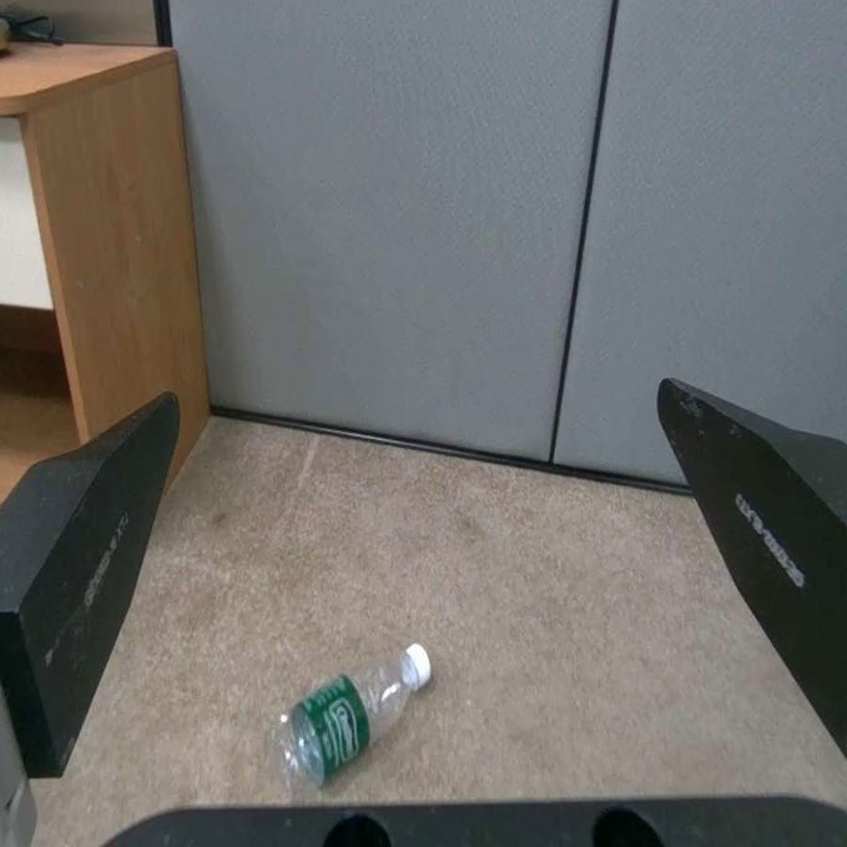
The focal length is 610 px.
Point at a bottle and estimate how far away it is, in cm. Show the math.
Location: (348, 717)
Opposite edges: (281, 765), (427, 655)
Size in the image = √((427 − 281)² + (765 − 655)²) = 183 px
Actual size ≈ 17.5 cm
Distance = focal length × actual size ÷ size in the image = 610 × 17.5 ÷ 183 = 58.3 cm
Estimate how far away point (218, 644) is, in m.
0.68
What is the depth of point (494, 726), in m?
0.61
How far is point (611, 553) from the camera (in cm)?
79.1
